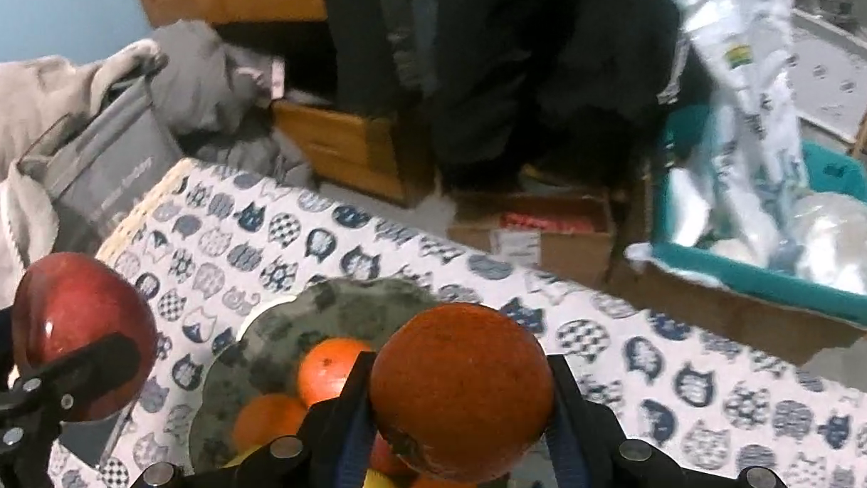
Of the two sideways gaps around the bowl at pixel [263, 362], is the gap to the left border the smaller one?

yes

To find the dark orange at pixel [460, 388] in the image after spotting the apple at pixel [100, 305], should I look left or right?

right

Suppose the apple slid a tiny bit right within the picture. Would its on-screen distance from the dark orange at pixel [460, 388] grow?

no

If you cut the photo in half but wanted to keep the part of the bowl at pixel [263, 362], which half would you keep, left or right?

left

